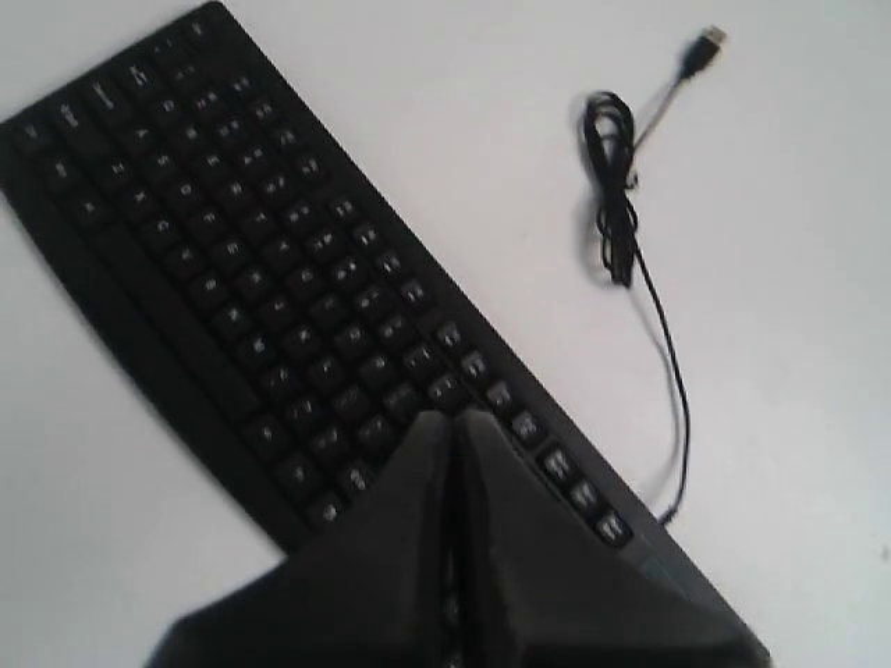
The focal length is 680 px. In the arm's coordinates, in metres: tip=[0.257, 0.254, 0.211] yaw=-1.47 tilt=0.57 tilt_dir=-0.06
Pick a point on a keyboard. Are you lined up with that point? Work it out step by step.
Keyboard: pixel (283, 319)
Where the gripper would land: (391, 466)
Offset right in the picture ≈ -0.055 m
Offset up in the picture ≈ 0.069 m
Picture right, in the arm's axes = (cos(yaw), sin(yaw)) = (cos(-1.47), sin(-1.47)) = (0.101, -0.995)
Picture up, in the arm's axes = (-sin(yaw), cos(yaw)) = (0.995, 0.101)
Move = offset right × picture right + offset up × picture up = -0.055 × (0.101, -0.995) + 0.069 × (0.995, 0.101) = (0.063, 0.062) m
Goal = tip + move = (0.257, 0.254) + (0.063, 0.062) = (0.320, 0.316) m
Length of the move = √(0.063² + 0.062²) = 0.088 m
Lined up (within 0.02 m)? 0.088 ≥ 0.02, so no
